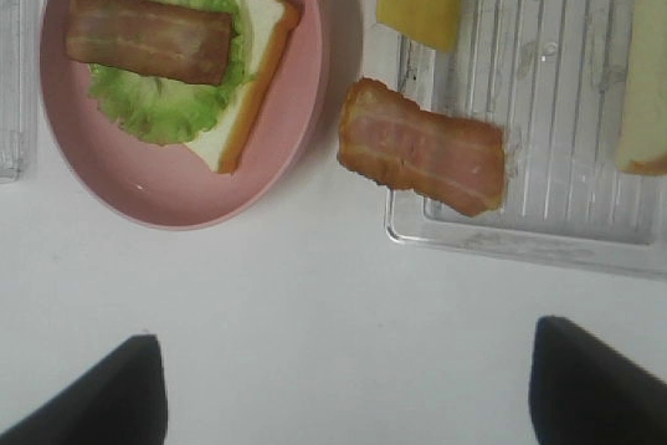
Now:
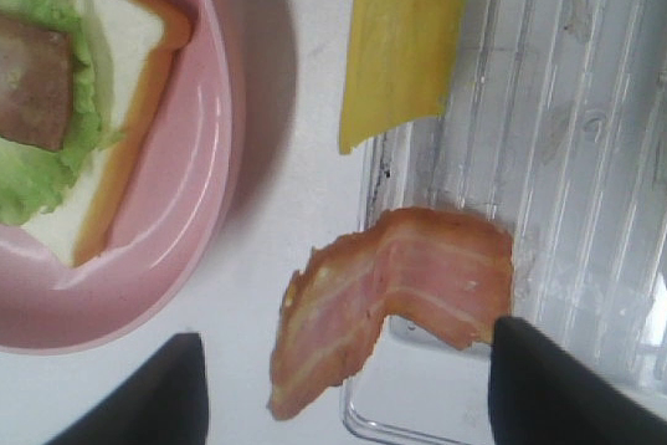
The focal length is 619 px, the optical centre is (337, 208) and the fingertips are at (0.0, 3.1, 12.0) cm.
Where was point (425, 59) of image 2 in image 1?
[438, 15]
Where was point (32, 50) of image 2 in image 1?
[208, 26]
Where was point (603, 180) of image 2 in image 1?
[559, 90]
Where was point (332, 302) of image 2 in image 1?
[375, 122]
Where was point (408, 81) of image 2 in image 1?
[425, 18]
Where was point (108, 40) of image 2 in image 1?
[252, 20]
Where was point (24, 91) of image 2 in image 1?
[201, 52]
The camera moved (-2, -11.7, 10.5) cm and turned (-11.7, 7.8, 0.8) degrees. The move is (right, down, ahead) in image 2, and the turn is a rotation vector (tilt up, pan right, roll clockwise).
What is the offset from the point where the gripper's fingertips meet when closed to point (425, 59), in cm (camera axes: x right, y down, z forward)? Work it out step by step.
Same point in image 1: (438, 15)
Lens distortion: small
With the camera's turn undone = (438, 15) rotated by (11.7, -7.8, -0.8) degrees = (354, -133)
Disparity in y = -133 − 59 = -192 px
Pixels from centre = -133 − 208 = -341 px
Depth = (focal length × move down − pixels from centre × move ahead) / disparity = (619 × (-11.7) − (-341) × 10.5) / (-192) = (-7242.3 − (-3580.5)) / (-192) = -3661.8 / (-192) = 19.1 cm
Right of the camera = (x − centre x) × depth / focal length = (425 − 337) × 19.1 / 619 = 2.7 cm
Down from the camera = (y − centre y) × depth / focal length = (59 − 208) × 19.1 / 619 = -4.6 cm
Offset = (right, down, depth) − fingertips = (2.7, -4.6, 19.1) − (0.0, 3.1, 12.0) = (2.7, -7.7, 7.1) cm
Between the fingers? no
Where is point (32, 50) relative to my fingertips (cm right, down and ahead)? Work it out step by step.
Same point in image 1: (208, 26)
Lens distortion: small
With the camera's turn undone = (208, 26) rotated by (11.7, -7.8, -0.8) degrees = (97, -131)
Disparity in y = -131 − 50 = -181 px
Pixels from centre = -131 − 208 = -339 px
Depth = (focal length × move down − pixels from centre × move ahead) / disparity = (619 × (-11.7) − (-339) × 10.5) / (-181) = (-7242.3 − (-3559.5)) / (-181) = -3682.8 / (-181) = 20.3 cm
Right of the camera = (x − centre x) × depth / focal length = (32 − 337) × 20.3 / 619 = -10.0 cm
Down from the camera = (y − centre y) × depth / focal length = (50 − 208) × 20.3 / 619 = -5.2 cm
Offset = (right, down, depth) − fingertips = (-10.0, -5.2, 20.3) − (0.0, 3.1, 12.0) = (-10.0, -8.3, 8.3) cm
Between the fingers? no
